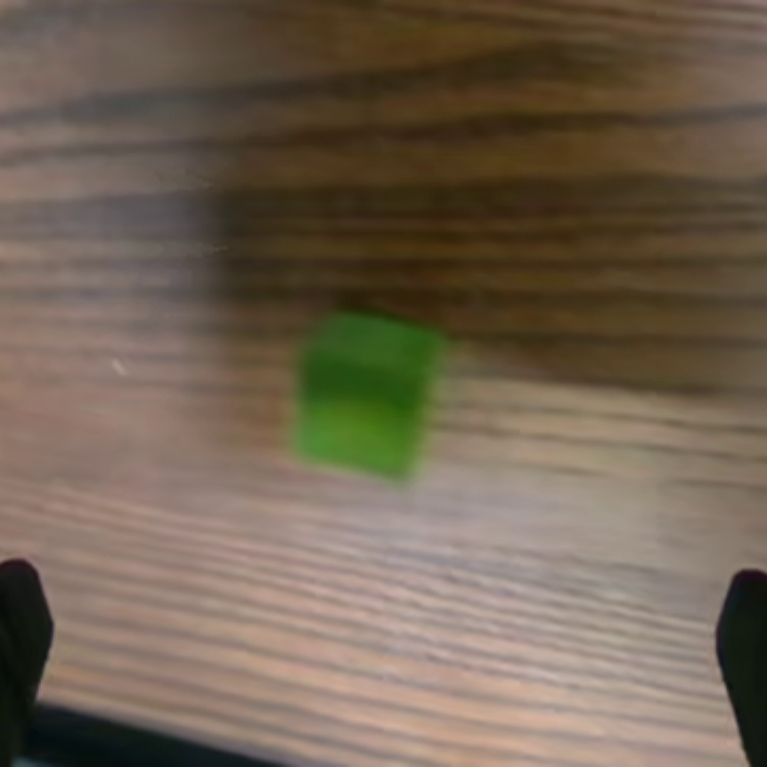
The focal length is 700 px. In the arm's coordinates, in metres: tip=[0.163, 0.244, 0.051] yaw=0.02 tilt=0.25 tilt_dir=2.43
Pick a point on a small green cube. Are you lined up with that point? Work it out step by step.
Small green cube: at (367, 395)
Where the gripper would land: (440, 427)
Offset right in the picture: about -0.013 m
Offset up in the picture: about 0.014 m
Picture right, in the arm's axes = (cos(yaw), sin(yaw)) = (cos(0.02), sin(0.02)) = (1.000, 0.020)
Picture up, in the arm's axes = (-sin(yaw), cos(yaw)) = (-0.020, 1.000)
Move = offset right * picture right + offset up * picture up = -0.013 * (1.000, 0.020) + 0.014 * (-0.020, 1.000) = (-0.013, 0.014) m
Target = tip + move = (0.163, 0.244) + (-0.013, 0.014) = (0.150, 0.258) m
Length of the move = sqrt((-0.013)^2 + 0.014^2) = 0.019 m
Lined up (within 0.02 m)? 0.019 < 0.02, so yes
